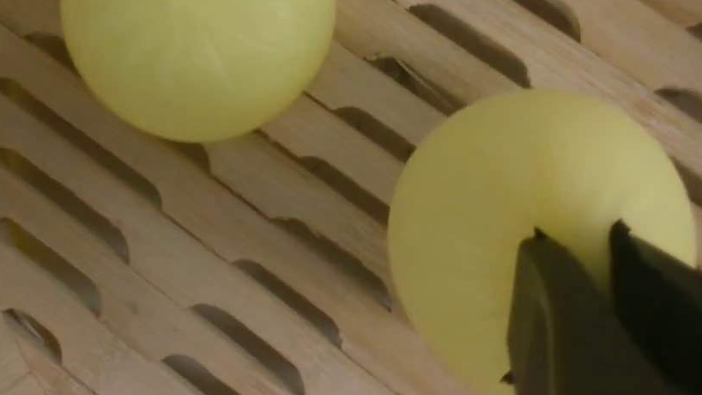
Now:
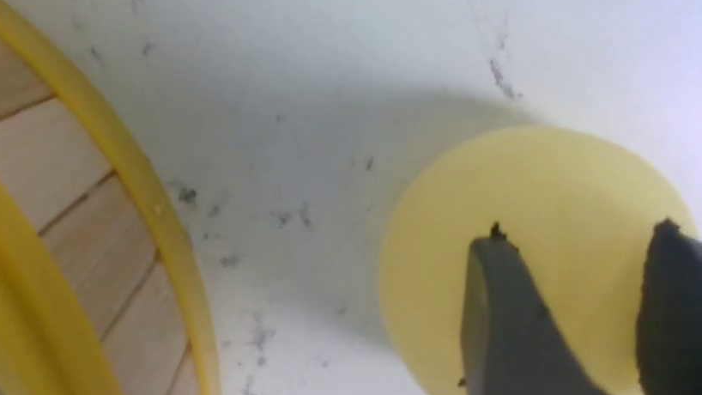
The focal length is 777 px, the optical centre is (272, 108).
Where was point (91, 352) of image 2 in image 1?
out of view
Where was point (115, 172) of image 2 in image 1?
out of view
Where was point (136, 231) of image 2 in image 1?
out of view
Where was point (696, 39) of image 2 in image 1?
out of view
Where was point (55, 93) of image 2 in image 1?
out of view
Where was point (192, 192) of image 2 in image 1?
out of view
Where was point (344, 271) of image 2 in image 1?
out of view
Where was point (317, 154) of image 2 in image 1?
out of view
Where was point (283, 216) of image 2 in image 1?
out of view
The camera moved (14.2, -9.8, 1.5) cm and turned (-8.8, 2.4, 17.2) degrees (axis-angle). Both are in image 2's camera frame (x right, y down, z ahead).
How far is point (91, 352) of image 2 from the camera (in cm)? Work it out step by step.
Same point in image 1: out of view, so can't triangulate
Estimated depth ≈ 11.0 cm
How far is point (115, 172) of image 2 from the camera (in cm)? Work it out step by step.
Same point in image 1: out of view, so can't triangulate
Estimated depth ≈ 14.7 cm
